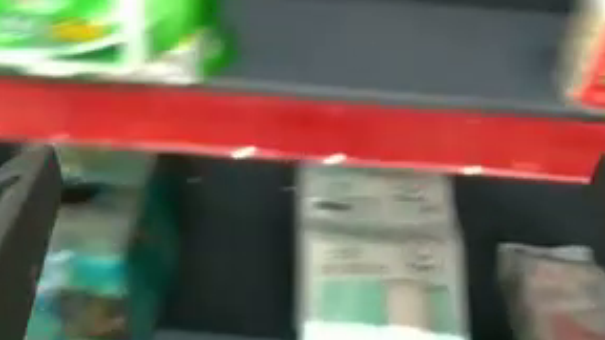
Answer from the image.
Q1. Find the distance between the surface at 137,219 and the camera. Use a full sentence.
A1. Looking through the camera, the surface at 137,219 is about 63.3 centimeters away.

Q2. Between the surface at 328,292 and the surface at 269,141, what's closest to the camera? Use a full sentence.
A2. In this photo, of the surface at 328,292 and the surface at 269,141, the one closer to the camera is the surface at 269,141.

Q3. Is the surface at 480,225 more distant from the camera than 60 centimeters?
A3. yes

